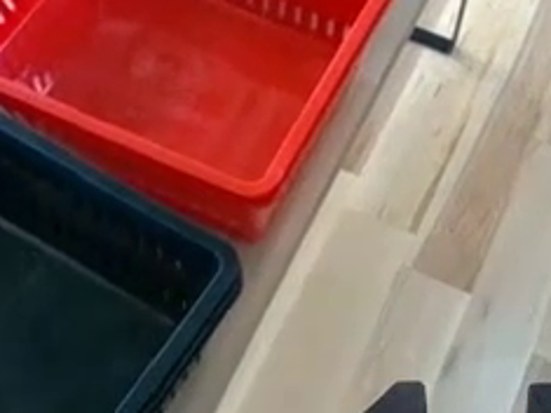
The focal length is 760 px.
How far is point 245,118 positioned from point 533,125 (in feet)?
0.826

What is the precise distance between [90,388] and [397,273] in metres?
0.229

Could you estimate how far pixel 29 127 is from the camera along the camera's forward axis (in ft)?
0.843

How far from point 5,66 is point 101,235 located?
10.7 centimetres

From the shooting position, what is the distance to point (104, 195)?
0.233 metres

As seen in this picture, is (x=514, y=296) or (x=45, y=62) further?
(x=514, y=296)

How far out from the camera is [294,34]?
326mm

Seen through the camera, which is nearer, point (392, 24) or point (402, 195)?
point (392, 24)

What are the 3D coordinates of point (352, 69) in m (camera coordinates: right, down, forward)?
(0.027, -0.046, 0.265)

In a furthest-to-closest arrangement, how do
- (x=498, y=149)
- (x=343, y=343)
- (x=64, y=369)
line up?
(x=498, y=149)
(x=343, y=343)
(x=64, y=369)

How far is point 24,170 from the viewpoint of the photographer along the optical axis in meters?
0.250

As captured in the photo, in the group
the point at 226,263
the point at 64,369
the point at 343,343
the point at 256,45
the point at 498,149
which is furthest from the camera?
the point at 498,149

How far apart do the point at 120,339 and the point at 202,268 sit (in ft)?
0.167

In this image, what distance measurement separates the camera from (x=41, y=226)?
0.886ft

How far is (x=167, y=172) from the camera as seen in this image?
0.238m

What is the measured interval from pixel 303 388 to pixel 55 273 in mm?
181

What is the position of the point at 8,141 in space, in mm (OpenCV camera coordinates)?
(-76, -18, 244)

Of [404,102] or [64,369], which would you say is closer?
[64,369]

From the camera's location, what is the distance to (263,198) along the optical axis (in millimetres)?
230

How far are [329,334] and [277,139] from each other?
0.522ft

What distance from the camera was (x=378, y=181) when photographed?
0.469m

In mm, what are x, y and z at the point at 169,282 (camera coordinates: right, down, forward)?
(-32, 24, 248)

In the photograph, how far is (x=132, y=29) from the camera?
0.331 metres
